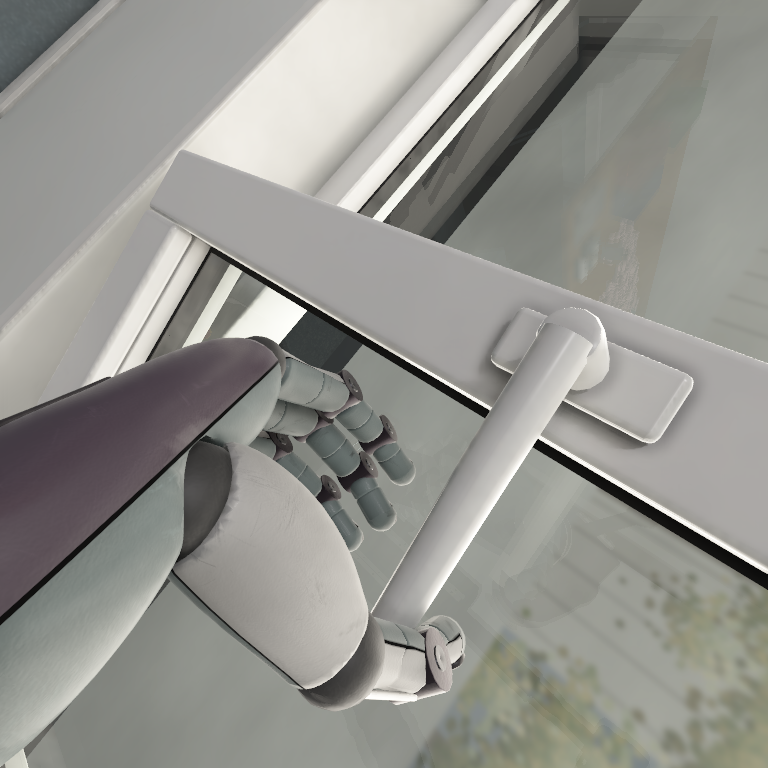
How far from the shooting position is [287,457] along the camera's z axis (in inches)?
7.44

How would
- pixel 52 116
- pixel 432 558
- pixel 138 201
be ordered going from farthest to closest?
1. pixel 52 116
2. pixel 138 201
3. pixel 432 558

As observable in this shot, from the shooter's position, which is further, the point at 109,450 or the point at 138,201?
the point at 138,201

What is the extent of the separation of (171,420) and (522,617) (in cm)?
195.1

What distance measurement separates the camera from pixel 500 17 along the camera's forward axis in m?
0.580

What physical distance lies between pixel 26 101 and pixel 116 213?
2.914 ft

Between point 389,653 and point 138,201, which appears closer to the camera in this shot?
point 389,653

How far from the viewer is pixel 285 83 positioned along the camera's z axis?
46.9cm

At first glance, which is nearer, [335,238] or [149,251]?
[335,238]

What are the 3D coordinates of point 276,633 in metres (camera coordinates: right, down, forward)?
(-0.021, 0.048, 0.083)

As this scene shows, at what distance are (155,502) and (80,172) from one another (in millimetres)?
799

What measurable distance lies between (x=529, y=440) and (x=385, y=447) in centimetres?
7.9

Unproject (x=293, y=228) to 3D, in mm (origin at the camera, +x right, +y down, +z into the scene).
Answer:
(-60, -102, 285)

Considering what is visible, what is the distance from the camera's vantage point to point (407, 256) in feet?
0.765

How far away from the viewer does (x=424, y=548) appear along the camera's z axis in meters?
0.138

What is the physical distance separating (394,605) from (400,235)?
7.20 inches

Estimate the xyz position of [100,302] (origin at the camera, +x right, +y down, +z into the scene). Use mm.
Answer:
(-256, -73, 391)

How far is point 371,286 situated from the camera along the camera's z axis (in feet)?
0.788

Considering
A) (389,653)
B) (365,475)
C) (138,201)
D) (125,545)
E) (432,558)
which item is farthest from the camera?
(138,201)

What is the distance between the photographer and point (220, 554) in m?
0.076

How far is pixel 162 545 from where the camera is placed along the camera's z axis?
0.218 feet

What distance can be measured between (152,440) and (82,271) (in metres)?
0.442

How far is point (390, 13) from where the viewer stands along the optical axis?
517 millimetres
